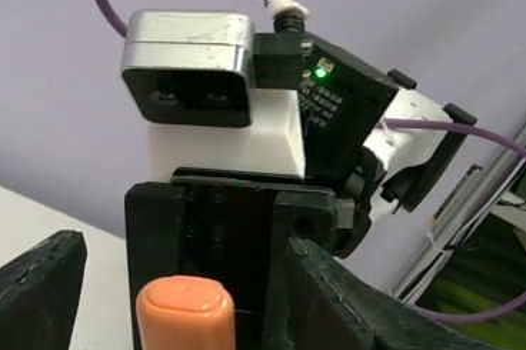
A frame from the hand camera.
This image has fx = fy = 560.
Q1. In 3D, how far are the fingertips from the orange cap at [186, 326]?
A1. 23 mm.

